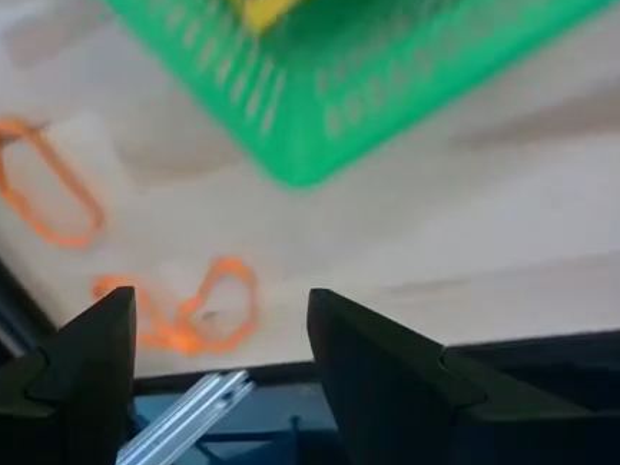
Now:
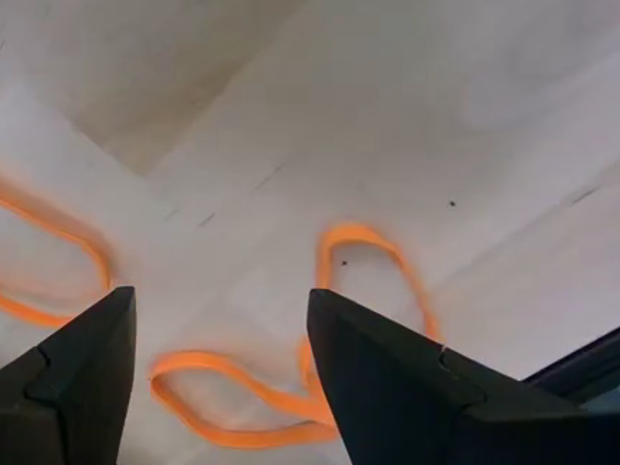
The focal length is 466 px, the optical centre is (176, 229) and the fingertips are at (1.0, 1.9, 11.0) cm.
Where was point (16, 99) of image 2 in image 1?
[86, 123]
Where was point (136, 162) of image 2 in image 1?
[140, 185]
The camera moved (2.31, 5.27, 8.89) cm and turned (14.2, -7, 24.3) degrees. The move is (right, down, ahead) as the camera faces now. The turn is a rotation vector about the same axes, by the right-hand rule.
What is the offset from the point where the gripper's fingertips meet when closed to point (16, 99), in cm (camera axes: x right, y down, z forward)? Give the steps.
Same point in image 1: (86, 123)
Lens distortion: small
Without the rotation = (86, 123) rotated by (-14.2, 7, -24.3) degrees = (133, 271)
Parallax in y = 271 - 99 = 172 px
Pixels from centre = 271 - 229 = 42 px
Depth = (focal length · move down - pixels from centre · move ahead) / parallax = (466 · 5.27 - 42 · 8.89) / 172 = (2455.82 - 373.38) / 172 = 2082.44 / 172 = 12.1 cm
Right of the camera = (x - centre x) · depth / focal length = (16 - 176) · 12.1 / 466 = -4.2 cm
Down from the camera = (y - centre y) · depth / focal length = (99 - 229) · 12.1 / 466 = -3.4 cm
Offset = (right, down, depth) - fingertips = (-4.2, -3.4, 12.1) - (1.0, 1.9, 11.0) = (-5.2, -5.3, 1.1) cm
Between the fingers? no
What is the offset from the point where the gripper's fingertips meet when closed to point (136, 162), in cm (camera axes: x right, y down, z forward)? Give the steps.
Same point in image 1: (140, 185)
Lens distortion: small
Without the rotation = (140, 185) rotated by (-14.2, 7, -24.3) degrees = (205, 305)
Parallax in y = 305 - 162 = 143 px
Pixels from centre = 305 - 229 = 76 px
Depth = (focal length · move down - pixels from centre · move ahead) / parallax = (466 · 5.27 - 76 · 8.89) / 143 = (2455.82 - 675.64) / 143 = 1780.18 / 143 = 12.4 cm
Right of the camera = (x - centre x) · depth / focal length = (136 - 176) · 12.4 / 466 = -1.1 cm
Down from the camera = (y - centre y) · depth / focal length = (162 - 229) · 12.4 / 466 = -1.8 cm
Offset = (right, down, depth) - fingertips = (-1.1, -1.8, 12.4) - (1.0, 1.9, 11.0) = (-2.1, -3.7, 1.4) cm
Between the fingers? no
